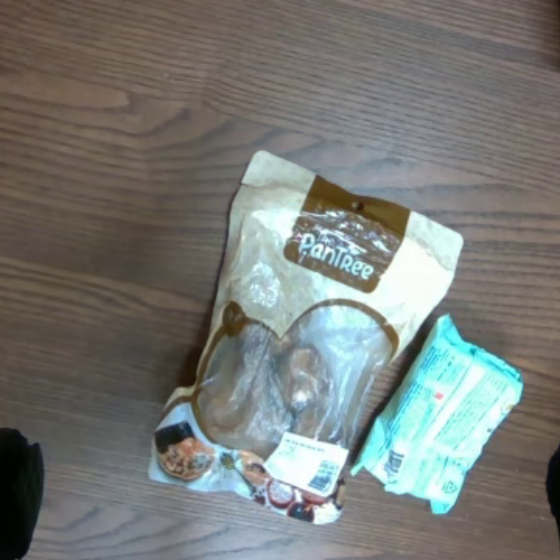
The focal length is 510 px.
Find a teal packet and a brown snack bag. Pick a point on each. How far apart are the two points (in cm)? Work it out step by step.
Teal packet: at (453, 402), depth ≈ 33.9 cm
Brown snack bag: at (339, 262), depth ≈ 33.7 cm
Difference across the image ≈ 12.1 cm
Depth difference = 33.9 - 33.7 = 0.2 cm
Distance = √(difference across the image² + depth difference²) = √(12.1² + 0.2²) = 12.1 cm
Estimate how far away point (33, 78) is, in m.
0.33
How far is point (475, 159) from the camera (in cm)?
35.3
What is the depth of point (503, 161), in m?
0.35
